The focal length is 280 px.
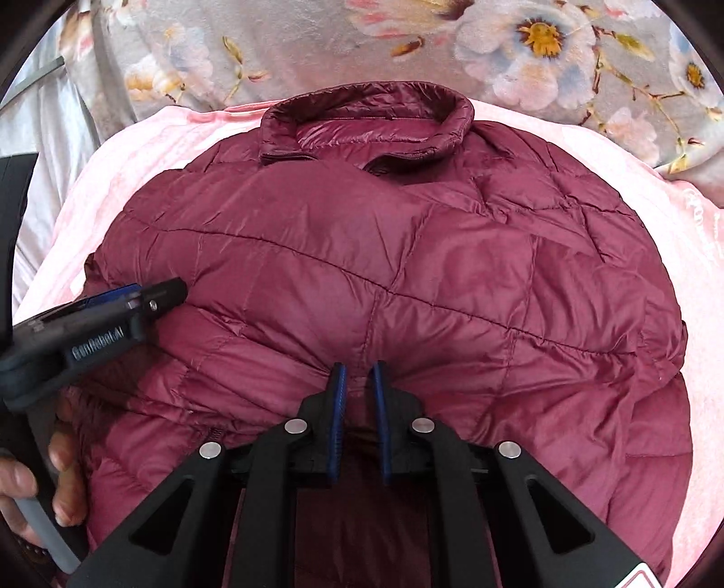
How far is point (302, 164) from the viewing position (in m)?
0.17

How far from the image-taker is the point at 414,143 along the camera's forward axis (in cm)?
22.9

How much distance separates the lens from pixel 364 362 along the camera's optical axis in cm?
11.7

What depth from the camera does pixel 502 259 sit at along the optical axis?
12.4cm

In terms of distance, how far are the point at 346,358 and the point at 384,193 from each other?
0.299 ft

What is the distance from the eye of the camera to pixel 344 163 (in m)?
0.17

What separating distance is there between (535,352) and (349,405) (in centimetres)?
8.2

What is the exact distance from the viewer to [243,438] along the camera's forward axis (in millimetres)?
98

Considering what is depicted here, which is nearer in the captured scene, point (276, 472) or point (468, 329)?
point (276, 472)

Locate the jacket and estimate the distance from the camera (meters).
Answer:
(385, 253), 0.134 meters

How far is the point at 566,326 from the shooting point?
0.342 ft

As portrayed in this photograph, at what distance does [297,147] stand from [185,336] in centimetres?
21.1

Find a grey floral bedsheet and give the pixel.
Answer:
(543, 50)

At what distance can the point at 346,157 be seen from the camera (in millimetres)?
233

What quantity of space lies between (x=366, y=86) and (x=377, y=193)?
206 mm

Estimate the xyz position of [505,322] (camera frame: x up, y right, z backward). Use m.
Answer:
(-0.008, 0.061, -0.110)

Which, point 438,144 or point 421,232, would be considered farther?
point 438,144

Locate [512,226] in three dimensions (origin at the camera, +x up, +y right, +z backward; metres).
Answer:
(0.044, 0.084, -0.139)
